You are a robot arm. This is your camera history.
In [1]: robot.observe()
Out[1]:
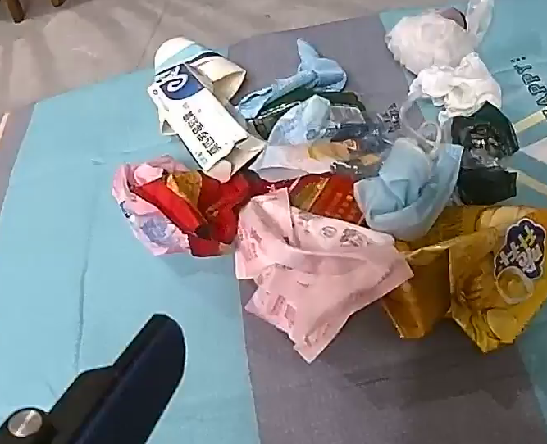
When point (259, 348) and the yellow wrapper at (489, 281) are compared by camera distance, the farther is point (259, 348).
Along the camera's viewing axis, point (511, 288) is 0.280 metres out.
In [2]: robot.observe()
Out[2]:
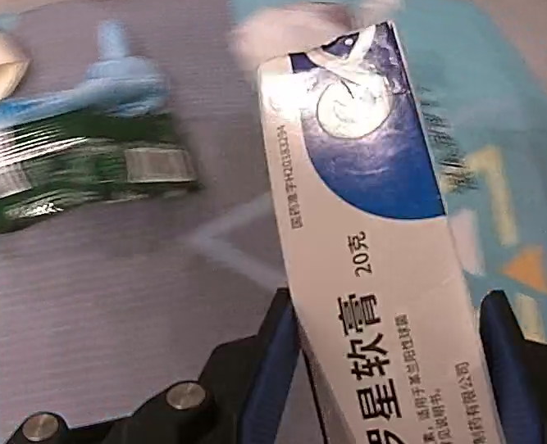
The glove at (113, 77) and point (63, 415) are 0.180 metres apart.
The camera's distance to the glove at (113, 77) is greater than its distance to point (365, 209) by 0.157 metres.
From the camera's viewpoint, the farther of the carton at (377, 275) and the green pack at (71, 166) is the green pack.
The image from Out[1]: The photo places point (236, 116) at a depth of 0.440 metres.
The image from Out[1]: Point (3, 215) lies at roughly 0.512 metres from the camera.
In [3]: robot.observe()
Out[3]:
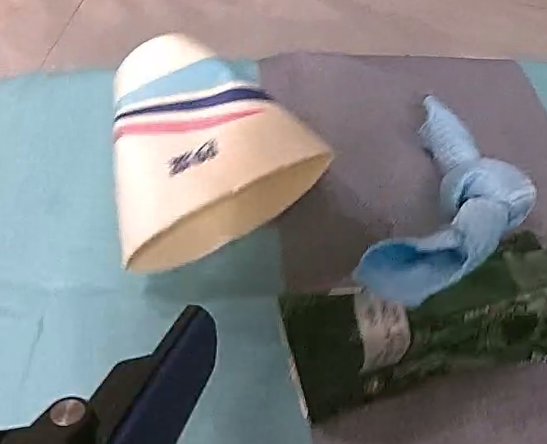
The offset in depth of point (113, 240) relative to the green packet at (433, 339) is 0.049 metres.
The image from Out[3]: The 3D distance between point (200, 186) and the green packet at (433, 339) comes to 0.094 metres.
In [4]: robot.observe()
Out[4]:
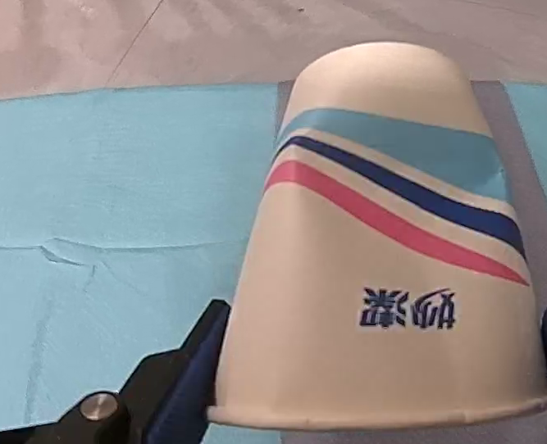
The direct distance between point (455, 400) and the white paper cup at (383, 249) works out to 0.031 metres.
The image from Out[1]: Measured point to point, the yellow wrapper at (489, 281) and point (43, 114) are 0.564 metres apart.
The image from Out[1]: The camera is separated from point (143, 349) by 0.110 metres.
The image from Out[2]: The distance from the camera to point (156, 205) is 0.267 metres.
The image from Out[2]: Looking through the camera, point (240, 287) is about 0.247 metres away.
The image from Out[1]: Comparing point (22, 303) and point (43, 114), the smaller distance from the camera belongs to point (22, 303).
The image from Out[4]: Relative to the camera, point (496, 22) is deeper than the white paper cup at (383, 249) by 0.832 metres.
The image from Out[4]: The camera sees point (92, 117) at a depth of 0.349 metres.
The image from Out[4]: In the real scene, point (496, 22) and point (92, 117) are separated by 0.902 metres, point to point.
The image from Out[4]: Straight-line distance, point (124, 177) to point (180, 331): 0.112 metres.
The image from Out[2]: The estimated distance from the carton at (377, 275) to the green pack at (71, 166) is 0.195 metres.
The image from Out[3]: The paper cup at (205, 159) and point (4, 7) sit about 0.964 metres from each other.
